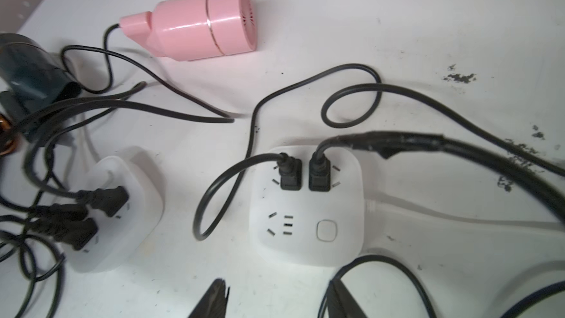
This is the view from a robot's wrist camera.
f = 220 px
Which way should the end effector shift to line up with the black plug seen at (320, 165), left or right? right
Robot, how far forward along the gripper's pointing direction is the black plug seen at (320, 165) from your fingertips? 0.083 meters more.
